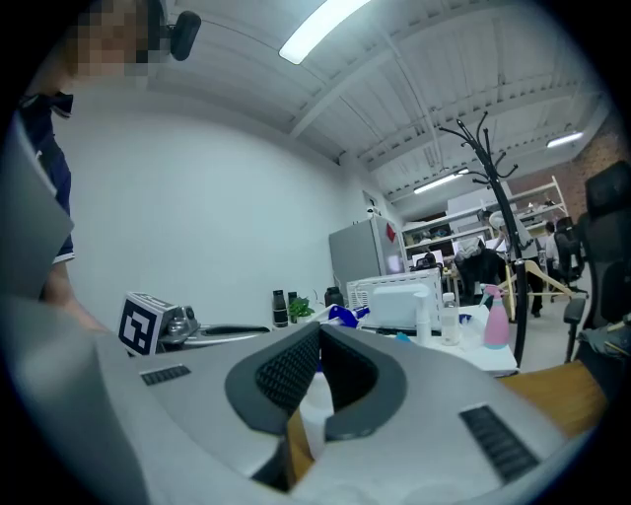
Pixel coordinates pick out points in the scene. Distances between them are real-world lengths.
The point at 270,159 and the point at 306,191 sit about 47 cm from each other.
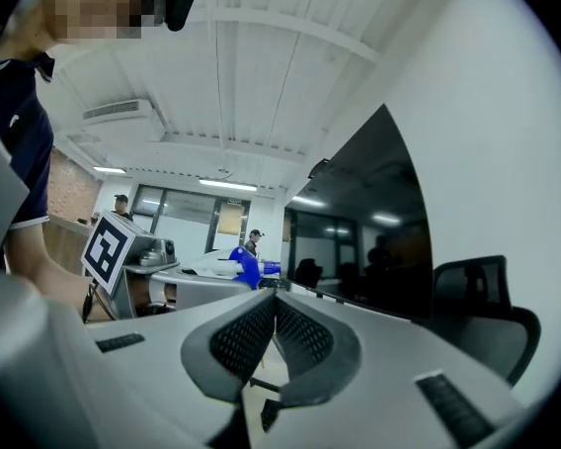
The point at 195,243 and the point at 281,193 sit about 268 cm from each other.
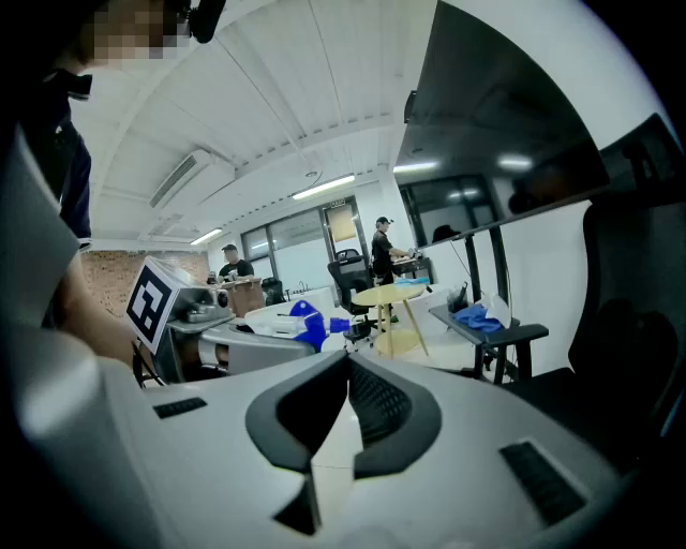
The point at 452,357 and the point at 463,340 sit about 28 cm from each other.
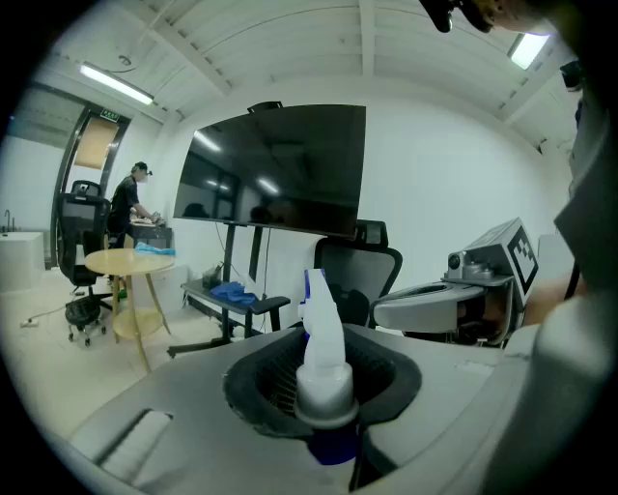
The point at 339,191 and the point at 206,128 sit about 111 cm from each other.
